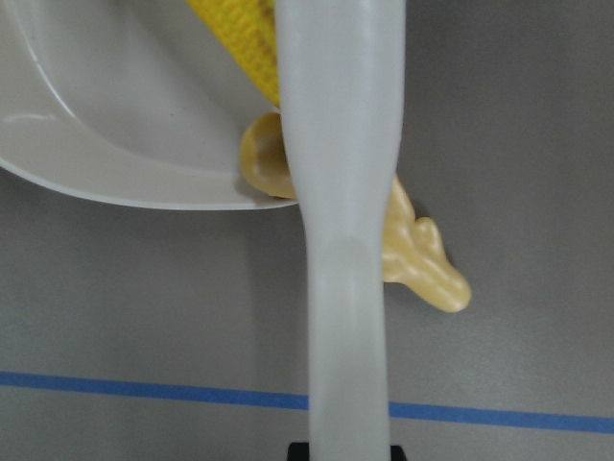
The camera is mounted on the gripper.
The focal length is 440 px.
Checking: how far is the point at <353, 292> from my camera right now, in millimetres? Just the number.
121
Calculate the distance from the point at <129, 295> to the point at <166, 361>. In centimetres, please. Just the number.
4.6
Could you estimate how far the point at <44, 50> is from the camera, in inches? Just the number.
8.7
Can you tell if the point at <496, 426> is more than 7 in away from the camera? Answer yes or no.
yes
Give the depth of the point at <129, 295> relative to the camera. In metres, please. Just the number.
0.257
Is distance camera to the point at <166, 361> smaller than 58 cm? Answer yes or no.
yes
